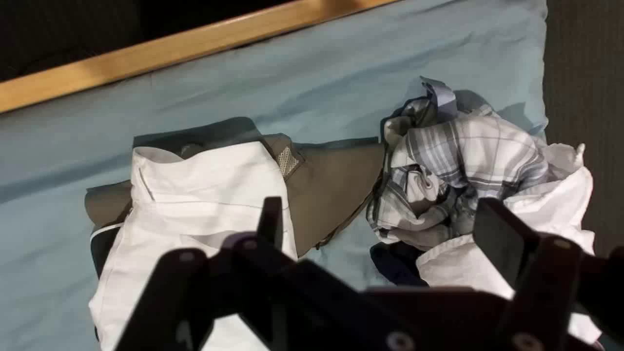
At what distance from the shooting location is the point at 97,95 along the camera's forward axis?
40.5 centimetres

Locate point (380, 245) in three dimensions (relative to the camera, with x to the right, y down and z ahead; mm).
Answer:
(103, 107, 552)

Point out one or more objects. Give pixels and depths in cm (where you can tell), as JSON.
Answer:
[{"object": "raised wooden bed board", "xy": [195, 48]}, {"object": "grey plaid shirt", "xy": [482, 151], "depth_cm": 41.3}, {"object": "large crumpled white garment", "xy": [551, 214], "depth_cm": 40.2}]

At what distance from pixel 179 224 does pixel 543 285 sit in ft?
1.227

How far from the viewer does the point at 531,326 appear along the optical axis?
0.238ft

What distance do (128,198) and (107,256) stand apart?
0.266 feet

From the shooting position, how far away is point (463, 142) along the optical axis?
0.417 m

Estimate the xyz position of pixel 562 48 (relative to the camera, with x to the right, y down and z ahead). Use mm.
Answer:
(946, -490, 1366)

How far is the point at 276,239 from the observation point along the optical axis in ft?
0.425

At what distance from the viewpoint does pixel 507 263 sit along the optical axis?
0.443 ft

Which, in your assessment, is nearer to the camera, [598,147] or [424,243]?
[424,243]

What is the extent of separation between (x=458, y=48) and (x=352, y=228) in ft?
0.946

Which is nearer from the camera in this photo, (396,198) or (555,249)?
(555,249)

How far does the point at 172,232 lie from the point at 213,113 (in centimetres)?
15.0

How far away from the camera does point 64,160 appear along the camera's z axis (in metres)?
0.423

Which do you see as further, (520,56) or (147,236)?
(520,56)

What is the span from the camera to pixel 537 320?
7.4 centimetres

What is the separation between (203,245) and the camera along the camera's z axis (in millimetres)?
407
